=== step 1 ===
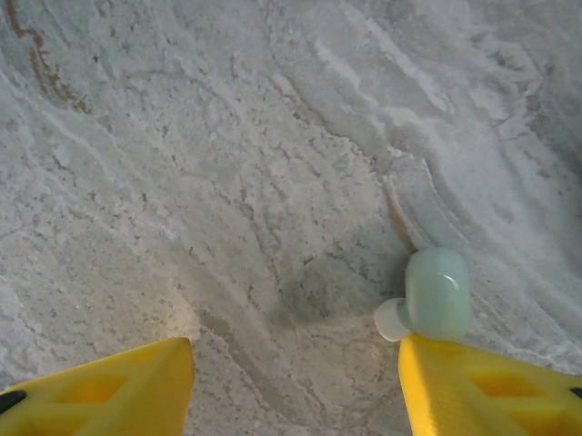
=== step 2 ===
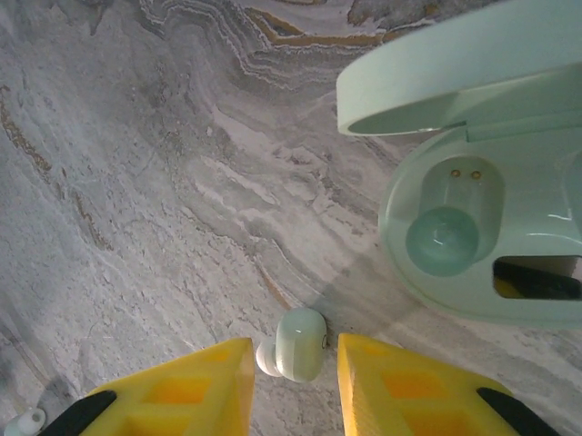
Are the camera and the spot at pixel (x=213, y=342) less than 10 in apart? yep
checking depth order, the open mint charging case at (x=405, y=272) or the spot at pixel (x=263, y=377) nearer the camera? the open mint charging case at (x=405, y=272)
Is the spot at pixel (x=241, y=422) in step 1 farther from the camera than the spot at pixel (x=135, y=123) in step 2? nope
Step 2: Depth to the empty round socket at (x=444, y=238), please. about 2.9 in
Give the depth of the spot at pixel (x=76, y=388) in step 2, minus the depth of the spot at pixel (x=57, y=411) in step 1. 4.8 in
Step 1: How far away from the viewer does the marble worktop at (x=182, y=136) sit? about 3.4 in
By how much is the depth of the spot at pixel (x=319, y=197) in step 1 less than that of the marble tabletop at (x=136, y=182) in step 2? 2.1 in
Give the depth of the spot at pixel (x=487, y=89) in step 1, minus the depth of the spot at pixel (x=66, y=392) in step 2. -4.2 in
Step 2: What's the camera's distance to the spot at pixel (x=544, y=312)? about 2.6 in
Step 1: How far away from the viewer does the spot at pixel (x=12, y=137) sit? about 3.5 in
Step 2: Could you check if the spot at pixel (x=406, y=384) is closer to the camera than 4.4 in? yep
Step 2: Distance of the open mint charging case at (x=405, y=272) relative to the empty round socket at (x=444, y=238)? about 0.4 in
